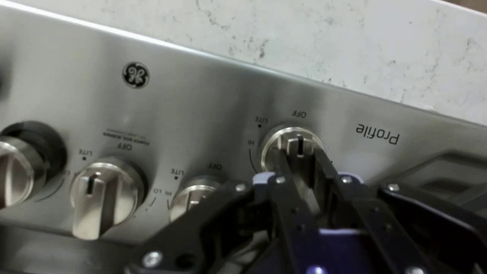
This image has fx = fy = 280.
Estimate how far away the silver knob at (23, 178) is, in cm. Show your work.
Real size ≈ 3.6 cm
Edges: (23, 140), (23, 201)
Size in the image = 201 - 140 = 61 px
Depth = focal length × real size / size in the image = 280 × 3.6 / 61 = 16.5 cm
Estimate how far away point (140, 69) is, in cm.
17.5
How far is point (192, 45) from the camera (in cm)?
18.4
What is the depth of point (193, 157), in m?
0.191
